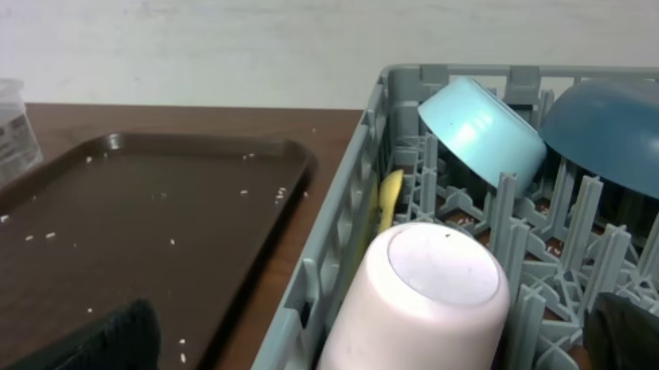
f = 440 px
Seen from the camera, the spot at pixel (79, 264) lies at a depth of 0.38 m.
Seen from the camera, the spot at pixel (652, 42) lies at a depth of 0.49 m.
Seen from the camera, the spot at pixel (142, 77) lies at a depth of 0.67 m.
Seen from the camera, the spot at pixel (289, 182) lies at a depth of 0.47 m.
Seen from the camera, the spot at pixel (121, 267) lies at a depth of 0.37 m.
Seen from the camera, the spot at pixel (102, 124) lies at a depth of 0.65 m.
